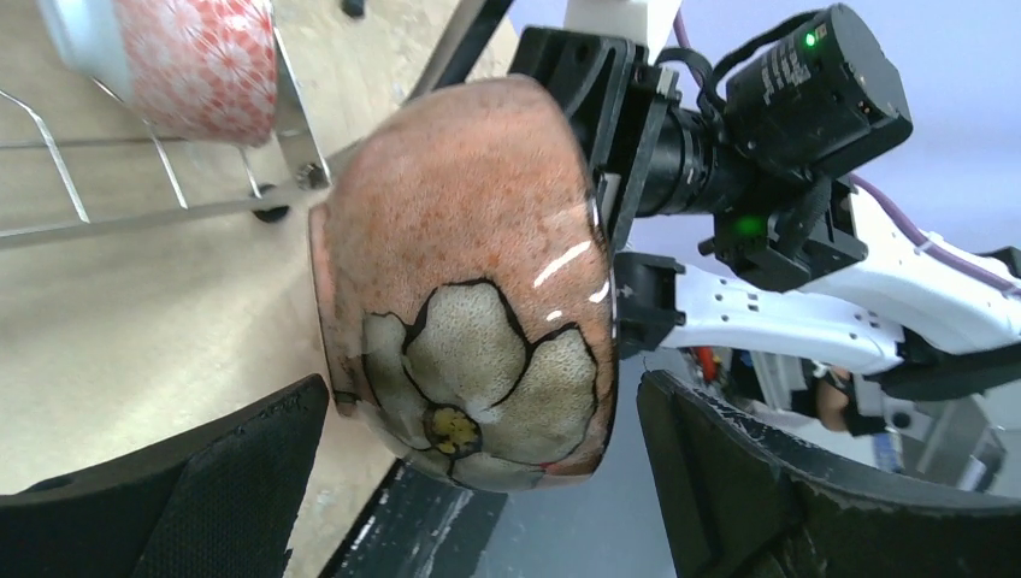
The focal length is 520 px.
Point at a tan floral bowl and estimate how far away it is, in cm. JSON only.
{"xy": [462, 261], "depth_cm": 12.5}
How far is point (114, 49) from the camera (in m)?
0.18
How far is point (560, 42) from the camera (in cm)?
20.8
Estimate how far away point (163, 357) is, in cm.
26.1
